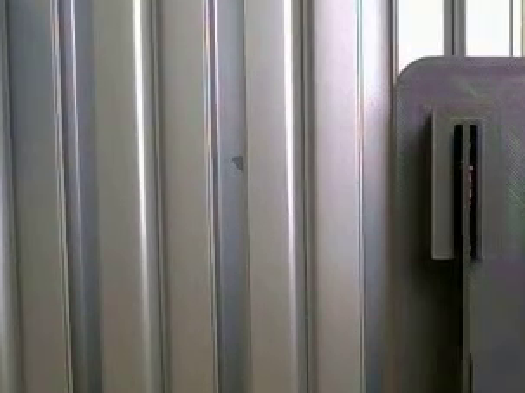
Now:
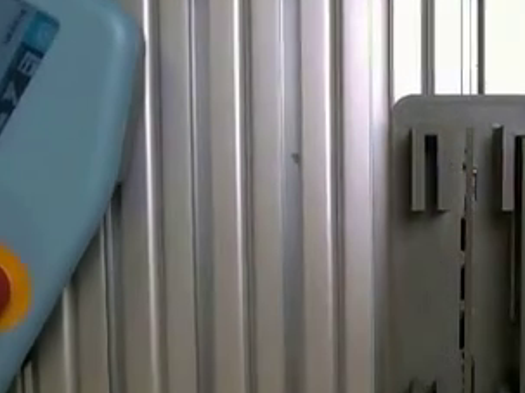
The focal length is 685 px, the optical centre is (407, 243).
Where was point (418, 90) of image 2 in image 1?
[439, 50]
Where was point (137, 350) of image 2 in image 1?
out of view
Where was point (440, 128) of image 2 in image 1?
[478, 114]
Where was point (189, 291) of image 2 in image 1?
[62, 380]
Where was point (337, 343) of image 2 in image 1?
out of view
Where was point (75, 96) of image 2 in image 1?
out of view
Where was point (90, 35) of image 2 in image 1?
out of view
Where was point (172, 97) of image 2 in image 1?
[30, 60]
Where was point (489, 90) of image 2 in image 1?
out of view
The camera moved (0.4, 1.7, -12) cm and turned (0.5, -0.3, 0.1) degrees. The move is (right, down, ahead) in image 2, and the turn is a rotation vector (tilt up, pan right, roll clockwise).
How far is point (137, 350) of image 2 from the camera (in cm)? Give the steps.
In image 1: out of view, so can't triangulate
Depth by eye ≈ 30.7 cm
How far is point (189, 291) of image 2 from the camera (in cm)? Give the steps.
In image 1: (62, 380)
Lens distortion: small
Without the rotation = (62, 380) rotated by (-0.5, 0.3, -0.1) degrees = (66, 386)
Disparity in x = 66 - 189 = -123 px
Pixels from centre = 66 - 407 = -341 px
Depth = (focal length × move right - pixels from centre × move ahead) / disparity = (685 × 0.4 - (-341) × (-12)) / (-123) = (274 - 4092) / (-123) = -3818 / (-123) = 31.0 cm
